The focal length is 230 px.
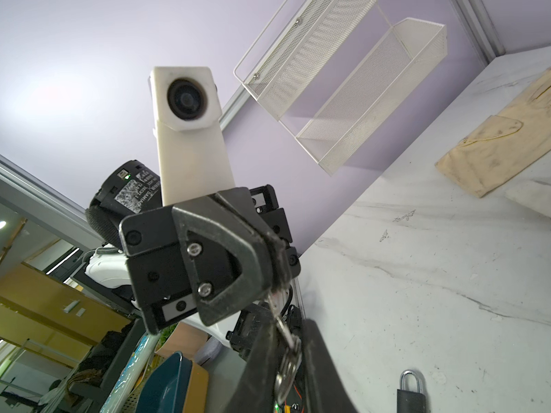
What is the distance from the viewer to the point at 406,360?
1.020ft

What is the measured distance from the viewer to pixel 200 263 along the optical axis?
127 mm

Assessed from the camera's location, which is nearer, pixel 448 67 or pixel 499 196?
pixel 499 196

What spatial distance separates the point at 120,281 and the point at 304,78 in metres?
0.464

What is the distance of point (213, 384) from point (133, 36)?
80.9cm

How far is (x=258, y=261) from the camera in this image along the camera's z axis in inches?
3.10

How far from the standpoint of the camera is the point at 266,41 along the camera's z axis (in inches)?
20.33

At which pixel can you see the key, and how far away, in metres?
(285,333), 0.082 metres

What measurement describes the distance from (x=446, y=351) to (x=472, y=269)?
109 mm

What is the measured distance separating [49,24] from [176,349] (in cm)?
83.5

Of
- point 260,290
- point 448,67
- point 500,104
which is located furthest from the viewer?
point 448,67

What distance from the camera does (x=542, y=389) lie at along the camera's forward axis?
20.7 centimetres

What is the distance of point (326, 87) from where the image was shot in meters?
0.559

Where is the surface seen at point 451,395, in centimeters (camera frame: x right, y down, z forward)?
(19.9, 19.8, 25.5)

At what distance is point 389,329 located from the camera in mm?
354

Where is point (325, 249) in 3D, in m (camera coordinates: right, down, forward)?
(0.134, 0.104, 0.608)

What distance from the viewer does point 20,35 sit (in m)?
0.502

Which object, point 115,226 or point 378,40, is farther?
point 378,40
